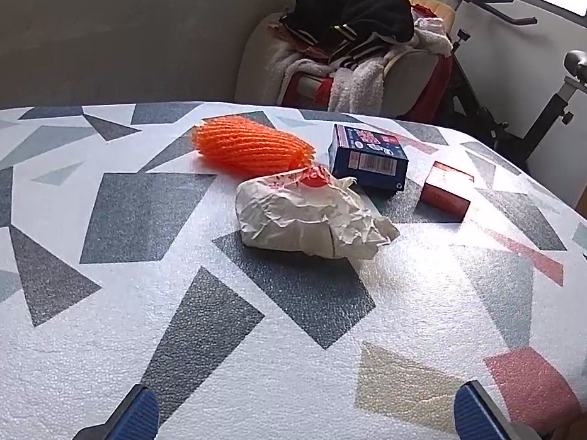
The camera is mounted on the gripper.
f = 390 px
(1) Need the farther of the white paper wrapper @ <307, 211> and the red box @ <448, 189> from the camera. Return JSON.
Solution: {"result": "red box"}
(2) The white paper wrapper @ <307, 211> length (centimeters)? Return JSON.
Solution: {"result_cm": 12.7}
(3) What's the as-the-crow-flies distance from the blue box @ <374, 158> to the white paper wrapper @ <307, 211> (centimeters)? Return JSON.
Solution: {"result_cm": 15.0}
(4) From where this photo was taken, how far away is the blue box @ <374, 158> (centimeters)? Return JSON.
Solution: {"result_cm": 40.3}
